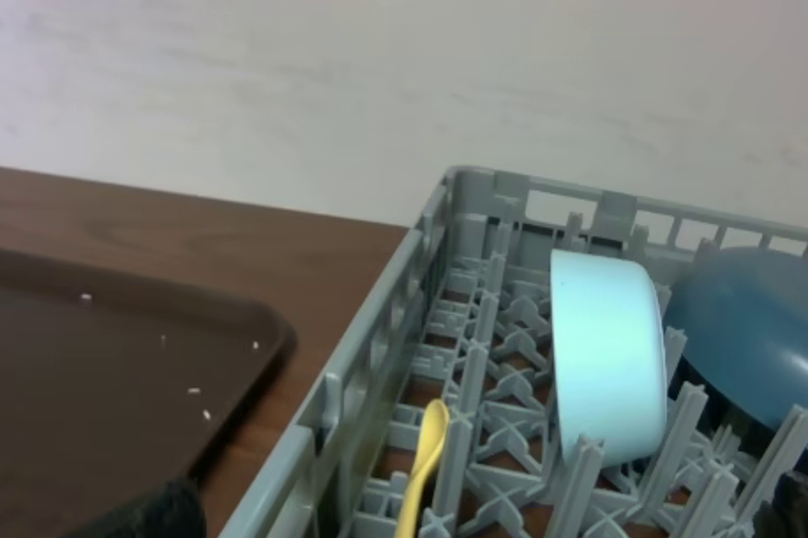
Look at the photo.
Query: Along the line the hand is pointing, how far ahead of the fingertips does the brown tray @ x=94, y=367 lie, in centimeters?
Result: approx. 23.6 cm
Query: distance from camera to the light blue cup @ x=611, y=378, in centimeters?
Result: approx. 25.0 cm
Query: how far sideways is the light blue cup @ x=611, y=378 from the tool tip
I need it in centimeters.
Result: right 5.9 cm
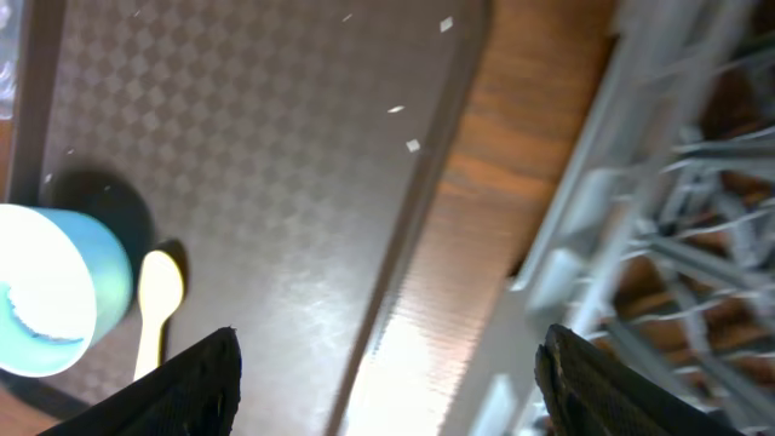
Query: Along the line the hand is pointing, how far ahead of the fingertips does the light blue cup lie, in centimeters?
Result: approx. 17.8 cm
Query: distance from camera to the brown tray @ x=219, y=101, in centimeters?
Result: approx. 26.7 cm
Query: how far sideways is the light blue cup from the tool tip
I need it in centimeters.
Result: left 25.1 cm
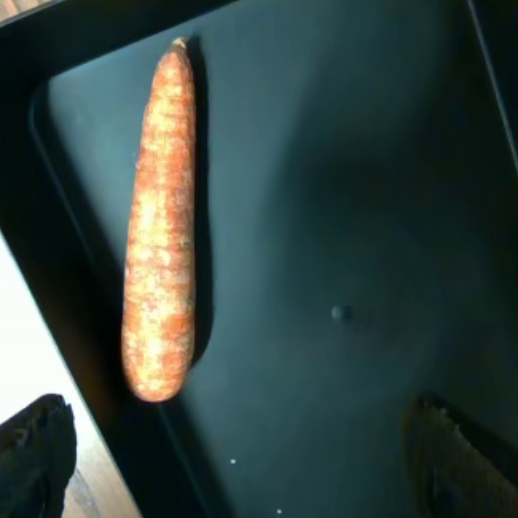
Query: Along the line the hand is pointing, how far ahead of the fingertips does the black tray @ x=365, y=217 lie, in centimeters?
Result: approx. 11.4 cm
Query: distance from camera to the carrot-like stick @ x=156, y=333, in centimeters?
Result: approx. 18.2 cm
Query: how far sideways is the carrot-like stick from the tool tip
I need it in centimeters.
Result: left 2.6 cm
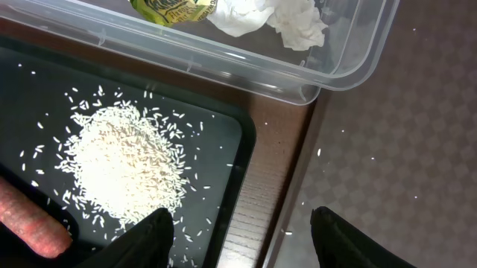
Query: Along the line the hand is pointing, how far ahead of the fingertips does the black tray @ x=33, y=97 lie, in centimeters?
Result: approx. 14.7 cm
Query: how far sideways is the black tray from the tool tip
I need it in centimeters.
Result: left 19.4 cm
